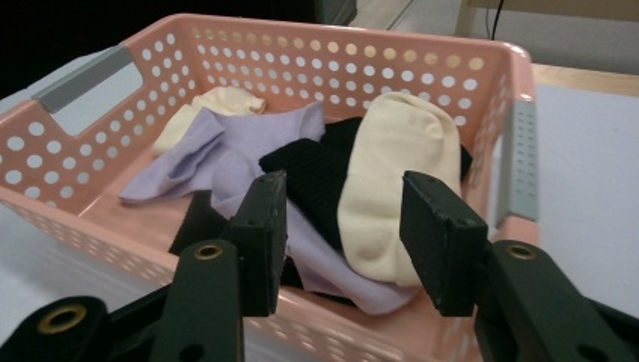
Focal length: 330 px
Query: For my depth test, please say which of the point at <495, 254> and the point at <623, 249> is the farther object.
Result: point at <623, 249>
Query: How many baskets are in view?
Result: Just one
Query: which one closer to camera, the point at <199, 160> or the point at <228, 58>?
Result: point at <199, 160>
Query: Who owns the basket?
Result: I can't tell from the photo who owns it.
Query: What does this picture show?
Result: A gripper's black jaws reach toward a plastic basket holding cream, lilac and black socks, set on a pale surface.
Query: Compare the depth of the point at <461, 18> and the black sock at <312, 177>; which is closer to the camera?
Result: black sock at <312, 177>
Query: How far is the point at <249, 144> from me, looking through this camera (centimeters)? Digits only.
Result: 27.2
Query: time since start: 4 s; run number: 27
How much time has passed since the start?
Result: 4 seconds
